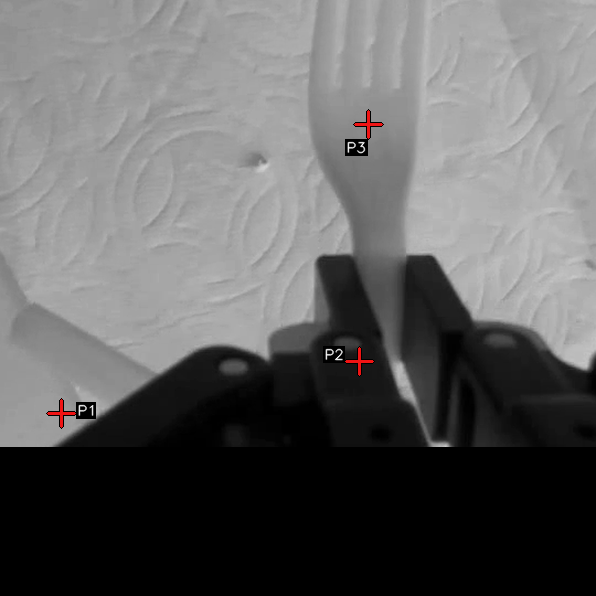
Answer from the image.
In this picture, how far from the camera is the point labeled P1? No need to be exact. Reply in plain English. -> Close to 24cm.
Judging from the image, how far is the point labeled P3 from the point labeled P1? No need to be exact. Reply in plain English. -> Around 13cm, point to point.
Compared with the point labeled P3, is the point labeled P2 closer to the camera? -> yes
